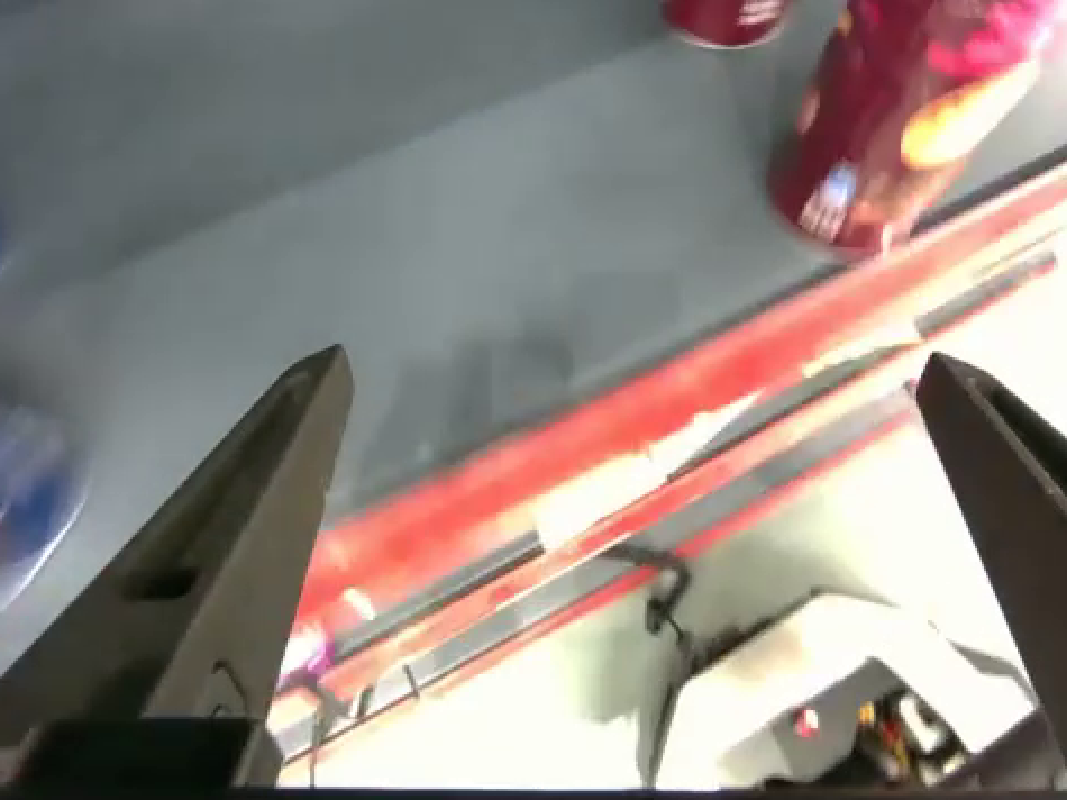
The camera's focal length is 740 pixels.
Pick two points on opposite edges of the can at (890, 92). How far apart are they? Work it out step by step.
Real size ≈ 6.1 cm
Opposite edges: (820, 59), (984, 136)
Apparent size = √((984 - 820)² + (136 - 59)²) = 181 px
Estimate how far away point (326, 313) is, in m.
0.301
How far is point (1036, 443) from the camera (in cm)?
10.1
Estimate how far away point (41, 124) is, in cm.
32.9
